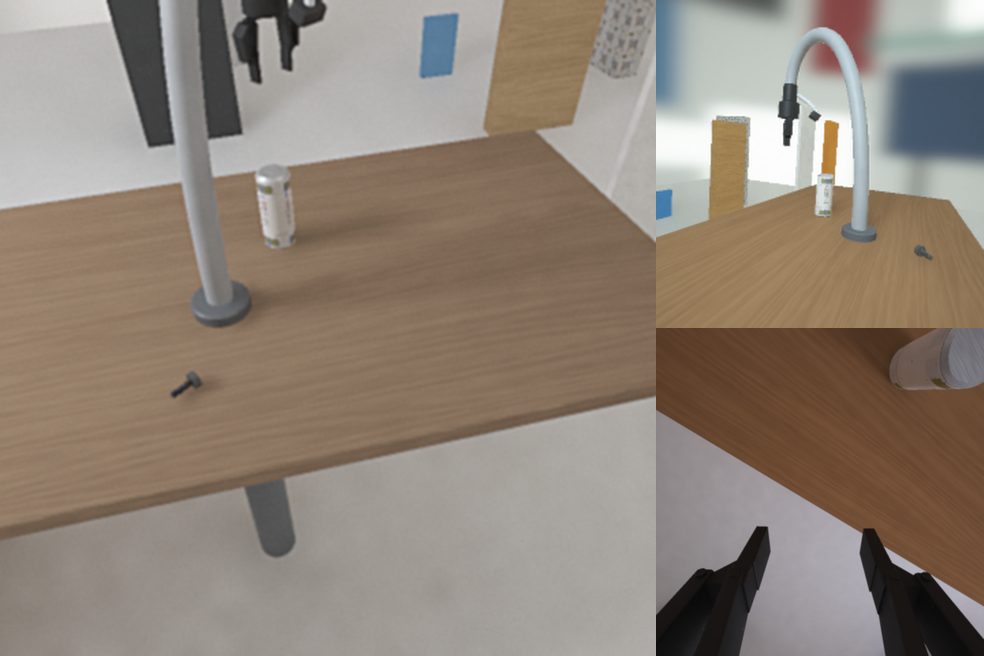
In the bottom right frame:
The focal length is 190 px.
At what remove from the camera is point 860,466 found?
33.3 centimetres

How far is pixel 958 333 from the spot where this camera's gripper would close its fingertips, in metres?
0.18

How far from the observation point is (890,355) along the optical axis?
10.29 inches

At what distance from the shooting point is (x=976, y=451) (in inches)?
12.73

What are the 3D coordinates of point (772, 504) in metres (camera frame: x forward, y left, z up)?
(1.310, 0.322, -0.085)

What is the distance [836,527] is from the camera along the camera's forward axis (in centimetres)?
140.3

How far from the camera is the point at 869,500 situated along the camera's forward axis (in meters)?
0.36

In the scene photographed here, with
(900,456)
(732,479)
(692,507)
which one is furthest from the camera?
(692,507)

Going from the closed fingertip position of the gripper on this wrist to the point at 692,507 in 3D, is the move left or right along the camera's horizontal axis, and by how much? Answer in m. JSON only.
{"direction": "left", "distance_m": 0.861}

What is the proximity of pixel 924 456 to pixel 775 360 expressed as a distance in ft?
0.89

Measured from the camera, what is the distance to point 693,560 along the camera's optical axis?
153.8 cm

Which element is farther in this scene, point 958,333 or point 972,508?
point 972,508

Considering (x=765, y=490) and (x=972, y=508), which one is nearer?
(x=972, y=508)

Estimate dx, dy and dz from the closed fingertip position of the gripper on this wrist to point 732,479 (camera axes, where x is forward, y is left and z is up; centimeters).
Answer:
(109.2, 54.5, 11.2)

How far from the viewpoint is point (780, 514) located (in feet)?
4.43

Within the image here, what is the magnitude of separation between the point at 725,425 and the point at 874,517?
30.8 centimetres

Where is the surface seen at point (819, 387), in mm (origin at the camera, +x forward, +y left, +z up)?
(279, 1, 149)

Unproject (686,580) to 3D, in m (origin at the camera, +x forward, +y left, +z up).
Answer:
(1.642, 1.127, -0.746)

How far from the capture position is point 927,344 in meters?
0.17

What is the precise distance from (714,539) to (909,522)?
4.782ft

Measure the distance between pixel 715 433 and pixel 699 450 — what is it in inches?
39.47

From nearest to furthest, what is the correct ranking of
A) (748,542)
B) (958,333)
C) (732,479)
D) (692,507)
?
(748,542) → (958,333) → (732,479) → (692,507)

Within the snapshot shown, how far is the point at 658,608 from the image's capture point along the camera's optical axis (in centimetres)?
181.8

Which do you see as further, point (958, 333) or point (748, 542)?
point (958, 333)

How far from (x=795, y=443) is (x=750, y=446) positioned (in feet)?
0.24

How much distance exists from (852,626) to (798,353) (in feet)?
7.74

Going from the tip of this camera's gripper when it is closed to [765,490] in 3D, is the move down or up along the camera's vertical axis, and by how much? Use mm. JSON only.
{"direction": "up", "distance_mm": 42}
